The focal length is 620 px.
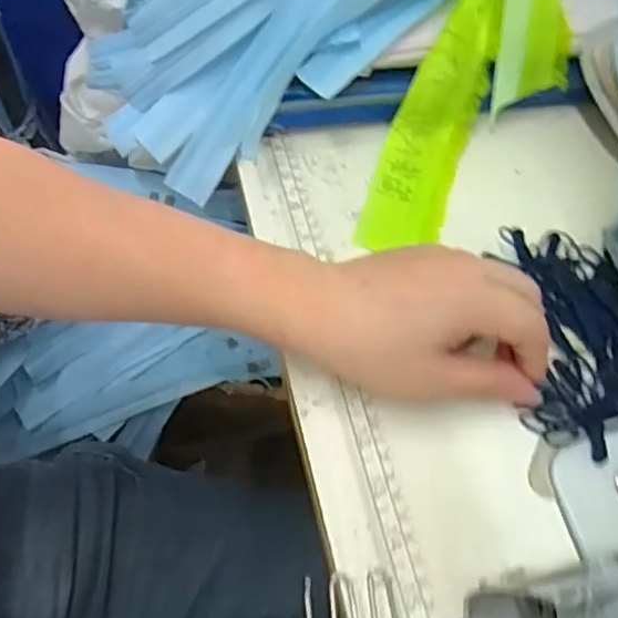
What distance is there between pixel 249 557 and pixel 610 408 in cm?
29.6

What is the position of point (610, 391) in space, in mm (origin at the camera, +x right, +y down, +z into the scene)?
(171, 45, 359)

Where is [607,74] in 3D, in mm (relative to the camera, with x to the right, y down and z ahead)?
(204, -161, 405)

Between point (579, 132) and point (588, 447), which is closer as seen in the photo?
point (588, 447)

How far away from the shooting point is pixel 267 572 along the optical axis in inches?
20.04

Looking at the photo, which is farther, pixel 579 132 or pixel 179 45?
pixel 579 132

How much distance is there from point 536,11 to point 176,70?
0.835ft

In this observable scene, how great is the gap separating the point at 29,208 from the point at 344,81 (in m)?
0.220

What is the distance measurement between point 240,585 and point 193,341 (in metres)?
0.236

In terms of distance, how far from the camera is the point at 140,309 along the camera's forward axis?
33.3cm

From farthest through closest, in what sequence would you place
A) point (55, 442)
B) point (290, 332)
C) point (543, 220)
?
point (55, 442) → point (543, 220) → point (290, 332)

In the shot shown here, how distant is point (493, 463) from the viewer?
0.361 metres

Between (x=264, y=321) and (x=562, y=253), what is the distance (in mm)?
201

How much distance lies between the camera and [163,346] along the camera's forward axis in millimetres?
634

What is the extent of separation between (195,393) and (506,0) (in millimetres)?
452

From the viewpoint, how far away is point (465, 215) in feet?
1.414

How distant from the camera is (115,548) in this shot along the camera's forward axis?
0.481m

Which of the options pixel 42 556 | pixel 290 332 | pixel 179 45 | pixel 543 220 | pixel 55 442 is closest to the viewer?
pixel 290 332

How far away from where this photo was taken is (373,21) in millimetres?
409

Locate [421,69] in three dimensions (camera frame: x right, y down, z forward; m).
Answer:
(0.079, -0.169, 0.416)

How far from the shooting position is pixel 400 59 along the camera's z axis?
41.3cm

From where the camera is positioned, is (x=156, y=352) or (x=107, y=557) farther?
(x=156, y=352)

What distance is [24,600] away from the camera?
0.449 meters
